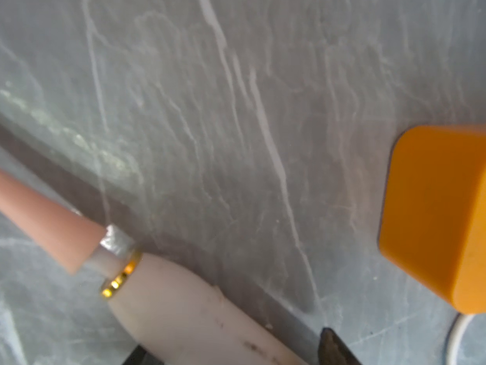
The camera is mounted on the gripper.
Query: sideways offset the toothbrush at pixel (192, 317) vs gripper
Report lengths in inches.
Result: Left: 0.5in
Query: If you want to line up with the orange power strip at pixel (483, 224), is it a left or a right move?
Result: Right
